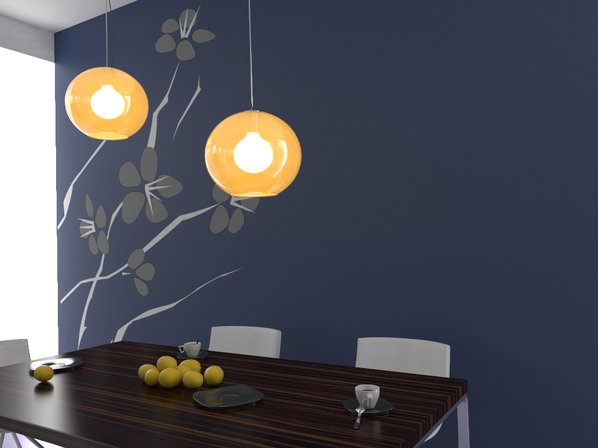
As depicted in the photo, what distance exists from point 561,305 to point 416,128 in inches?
50.8

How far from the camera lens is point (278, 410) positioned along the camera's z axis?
1.74m

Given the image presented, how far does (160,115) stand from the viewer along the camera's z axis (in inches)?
171

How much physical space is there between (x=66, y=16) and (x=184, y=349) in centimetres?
373

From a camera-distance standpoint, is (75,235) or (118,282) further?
(75,235)

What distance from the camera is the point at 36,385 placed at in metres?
2.15

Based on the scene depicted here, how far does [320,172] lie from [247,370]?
5.33ft

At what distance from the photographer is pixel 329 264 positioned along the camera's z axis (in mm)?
3479

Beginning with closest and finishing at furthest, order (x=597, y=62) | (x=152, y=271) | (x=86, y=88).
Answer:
1. (x=86, y=88)
2. (x=597, y=62)
3. (x=152, y=271)

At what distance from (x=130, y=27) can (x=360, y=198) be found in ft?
8.96

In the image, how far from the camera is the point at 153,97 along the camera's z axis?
4.40 meters

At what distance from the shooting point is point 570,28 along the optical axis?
8.97 ft

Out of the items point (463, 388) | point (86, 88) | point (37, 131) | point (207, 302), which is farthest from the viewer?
point (37, 131)

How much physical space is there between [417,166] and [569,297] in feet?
3.63

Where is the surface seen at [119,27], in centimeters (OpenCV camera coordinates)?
(-161, -176, 465)

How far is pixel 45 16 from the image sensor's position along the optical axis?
189 inches

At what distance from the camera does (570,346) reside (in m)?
2.71

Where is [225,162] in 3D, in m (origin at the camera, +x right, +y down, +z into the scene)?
(-0.25, -0.21, 1.78)

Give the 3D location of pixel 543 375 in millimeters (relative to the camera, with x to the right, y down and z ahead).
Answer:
(1312, 814, 2780)

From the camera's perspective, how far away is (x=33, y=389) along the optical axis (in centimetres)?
209

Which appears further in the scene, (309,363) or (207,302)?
(207,302)

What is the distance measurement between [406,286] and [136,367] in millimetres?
1643

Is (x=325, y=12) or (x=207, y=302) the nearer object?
(x=325, y=12)
